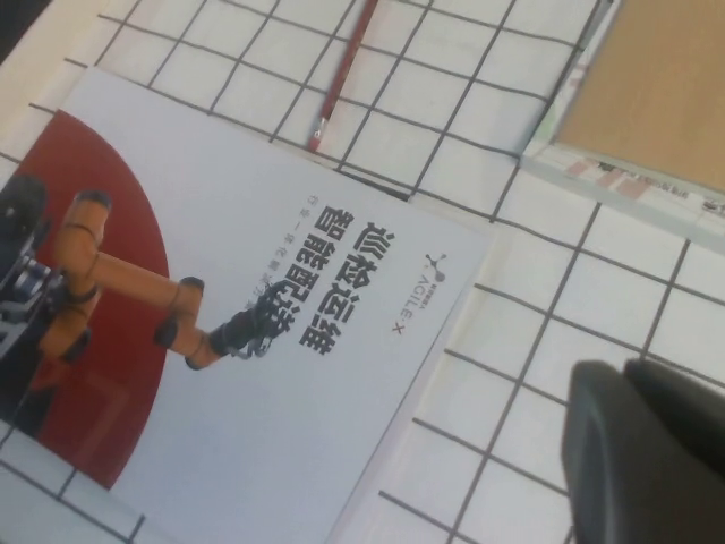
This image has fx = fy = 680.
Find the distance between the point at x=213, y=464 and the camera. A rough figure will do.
about 14 in
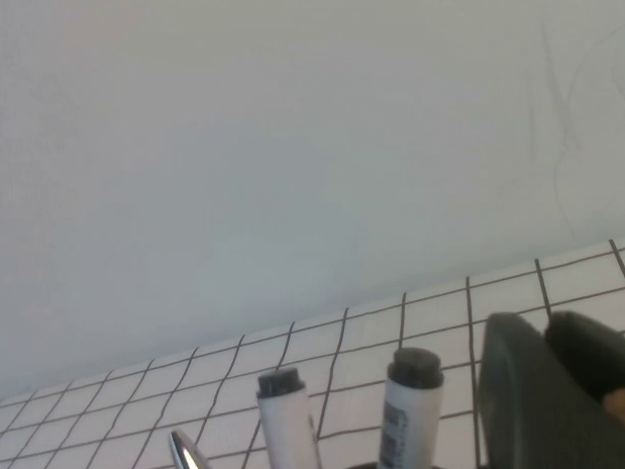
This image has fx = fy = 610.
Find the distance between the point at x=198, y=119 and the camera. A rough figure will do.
about 18 in
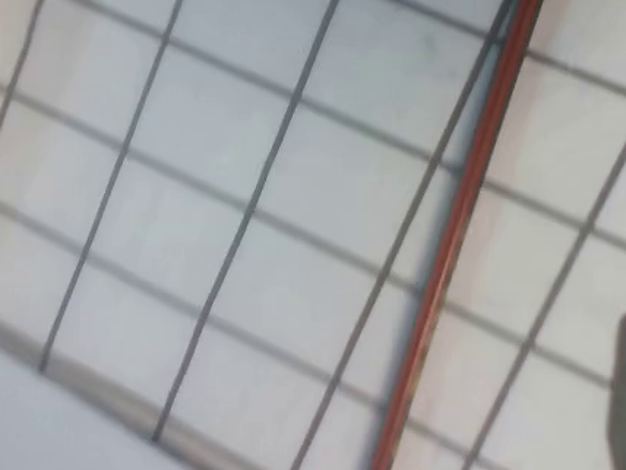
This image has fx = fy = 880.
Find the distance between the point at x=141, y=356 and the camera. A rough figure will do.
about 12 in
